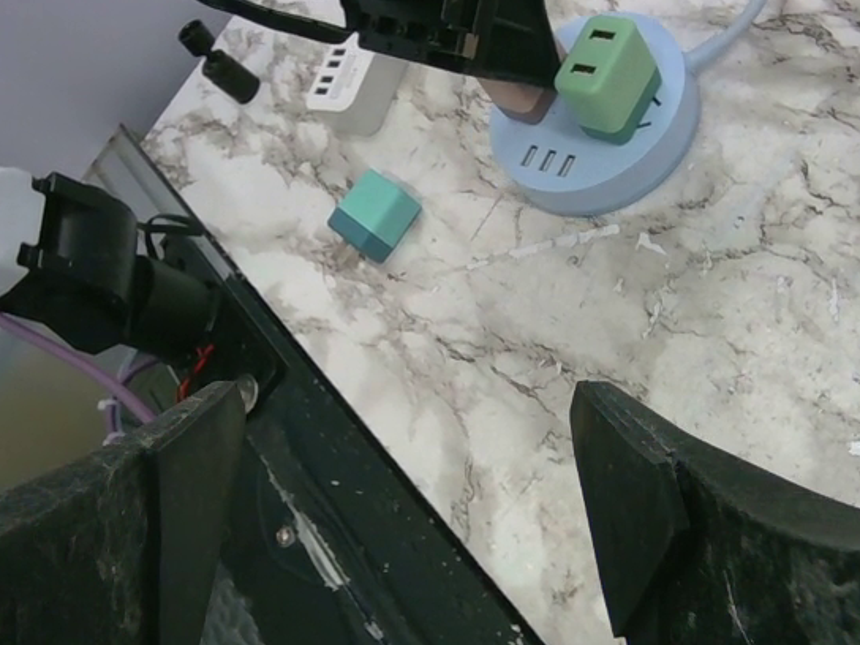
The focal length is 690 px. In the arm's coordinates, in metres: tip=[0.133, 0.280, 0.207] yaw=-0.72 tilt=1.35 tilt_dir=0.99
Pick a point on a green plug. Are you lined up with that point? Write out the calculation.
Green plug: pixel (609, 78)
Where the gripper would land, going straight down: (657, 511)
Gap right in the image ≈ 0.026 m (measured in the arm's xy plane; from this camera angle, the point appears left of the landing spot)
Gap up in the image ≈ 0.175 m
Image right, in the arm's axes = (cos(yaw), sin(yaw)) = (cos(-0.72), sin(-0.72)) = (0.752, -0.659)
Image up, in the arm's axes = (-sin(yaw), cos(yaw)) = (0.659, 0.752)
Move = gap right × image right + gap up × image up = 0.026 × (0.752, -0.659) + 0.175 × (0.659, 0.752) = (0.135, 0.114) m
Target = tip + move = (0.133, 0.280) + (0.135, 0.114) = (0.268, 0.394) m
Distance to move = √(0.135² + 0.114²) = 0.177 m
Lined up (within 0.02 m)? 0.177 ≥ 0.02, so no
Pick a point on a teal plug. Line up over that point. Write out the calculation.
Teal plug: pixel (377, 212)
Where the gripper would land, going straight down: (657, 511)
Gap right in the image ≈ -0.134 m
Gap up in the image ≈ 0.185 m
Image right, in the arm's axes = (cos(yaw), sin(yaw)) = (cos(-0.72), sin(-0.72)) = (0.752, -0.659)
Image up, in the arm's axes = (-sin(yaw), cos(yaw)) = (0.659, 0.752)
Move = gap right × image right + gap up × image up = -0.134 × (0.752, -0.659) + 0.185 × (0.659, 0.752) = (0.021, 0.227) m
Target = tip + move = (0.133, 0.280) + (0.021, 0.227) = (0.154, 0.507) m
Distance to move = √(0.021² + 0.227²) = 0.228 m
Already lined up (within 0.02 m)? 0.228 ≥ 0.02, so no
